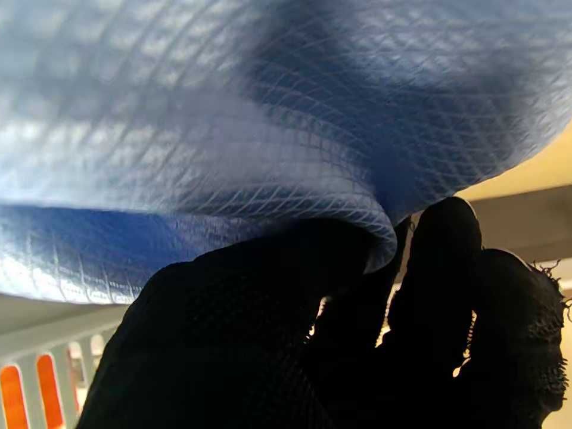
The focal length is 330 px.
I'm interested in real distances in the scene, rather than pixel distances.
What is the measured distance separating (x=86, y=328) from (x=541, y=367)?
9.52 inches

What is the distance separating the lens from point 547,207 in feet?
1.205

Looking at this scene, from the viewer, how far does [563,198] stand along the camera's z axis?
364 millimetres

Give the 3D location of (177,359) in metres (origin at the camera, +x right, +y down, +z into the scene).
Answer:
(-0.019, 0.025, 0.058)

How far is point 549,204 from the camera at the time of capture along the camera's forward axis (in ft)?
1.204

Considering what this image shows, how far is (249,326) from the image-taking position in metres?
0.064

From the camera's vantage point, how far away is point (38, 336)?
189mm

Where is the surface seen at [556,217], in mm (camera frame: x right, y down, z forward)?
(323, 4, 364)

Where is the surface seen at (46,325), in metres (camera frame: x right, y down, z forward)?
(-0.140, 0.065, 0.199)

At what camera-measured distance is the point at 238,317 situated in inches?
2.52

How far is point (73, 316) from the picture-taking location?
218 millimetres

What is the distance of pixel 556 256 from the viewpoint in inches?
14.24

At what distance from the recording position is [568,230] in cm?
36.0
